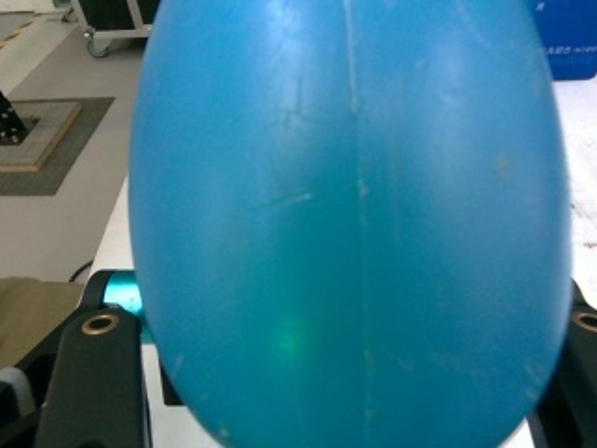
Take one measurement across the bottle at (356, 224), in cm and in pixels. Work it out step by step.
Actual size: about 6.9 cm
Edges: (131, 224), (568, 224)
Size in pixels = 568 - 131 = 437 px
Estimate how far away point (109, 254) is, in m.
0.24
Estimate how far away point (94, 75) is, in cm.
173.0
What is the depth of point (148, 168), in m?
0.06
